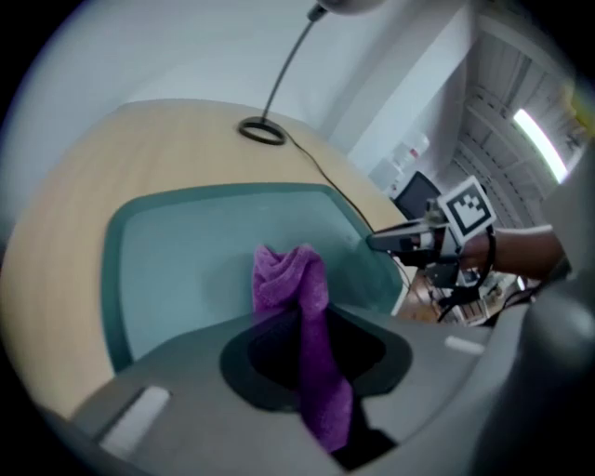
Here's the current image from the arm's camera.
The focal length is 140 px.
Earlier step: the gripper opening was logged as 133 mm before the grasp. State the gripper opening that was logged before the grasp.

133 mm

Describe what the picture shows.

A wrist-level fisheye view shows a fabric piece in a gripper above a teal tray on a light wood table, with a second gripper bearing a black-and-white marker at the right.

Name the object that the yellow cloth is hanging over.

The cloth is purple, not yellow; it's over a tray.

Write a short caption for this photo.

A gripper holds a cloth over a tray on a wooden table.

Tell me the distance from the camera to the tray @ [185, 260].

Depth: 4.0in.

